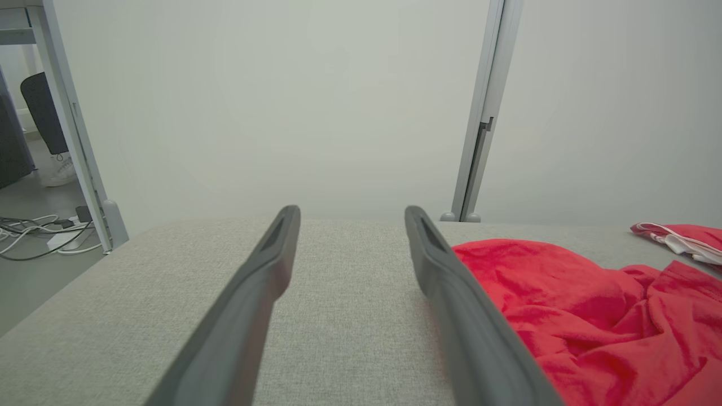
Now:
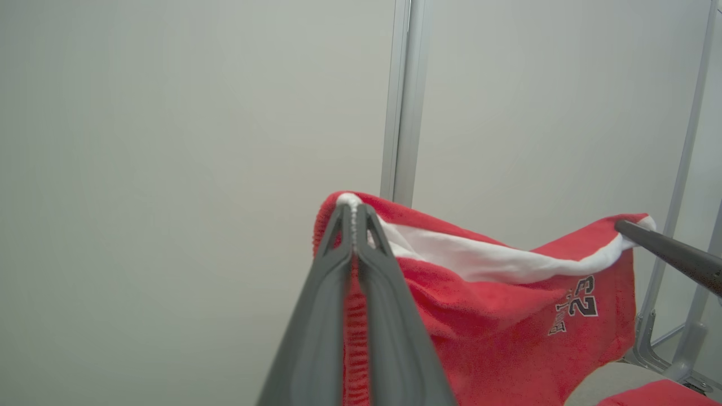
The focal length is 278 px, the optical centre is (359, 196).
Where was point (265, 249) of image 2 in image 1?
[381, 94]
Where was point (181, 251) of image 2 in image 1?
[330, 91]
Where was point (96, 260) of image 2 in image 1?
[285, 94]
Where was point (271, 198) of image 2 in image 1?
[385, 55]
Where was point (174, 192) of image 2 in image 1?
[326, 49]
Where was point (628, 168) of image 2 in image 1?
out of view
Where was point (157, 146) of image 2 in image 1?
[317, 17]
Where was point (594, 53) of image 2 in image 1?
out of view
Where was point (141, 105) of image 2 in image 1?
out of view
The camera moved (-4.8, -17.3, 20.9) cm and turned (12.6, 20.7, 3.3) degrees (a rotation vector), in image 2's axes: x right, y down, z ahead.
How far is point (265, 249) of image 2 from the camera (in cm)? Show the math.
Match in image 1: (381, 94)
Lens distortion: small
Without the rotation = (381, 94) rotated by (-12.6, -20.7, -3.3) degrees = (275, 159)
Shift in y = 159 - 249 = -90 px
Pixels from centre = 159 - 196 = -37 px
Depth = (focal length · move down - pixels from centre · move ahead) / shift = (278 · (-17.3) - (-37) · 20.9) / (-90) = (-4809.4 - (-773.3)) / (-90) = -4036.1 / (-90) = 44.8 cm
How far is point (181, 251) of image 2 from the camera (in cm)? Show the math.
Match in image 1: (330, 91)
Lens distortion: small
Without the rotation = (330, 91) rotated by (-12.6, -20.7, -3.3) degrees = (219, 154)
Shift in y = 154 - 251 = -97 px
Pixels from centre = 154 - 196 = -42 px
Depth = (focal length · move down - pixels from centre · move ahead) / shift = (278 · (-17.3) - (-42) · 20.9) / (-97) = (-4809.4 - (-877.8)) / (-97) = -3931.6 / (-97) = 40.5 cm
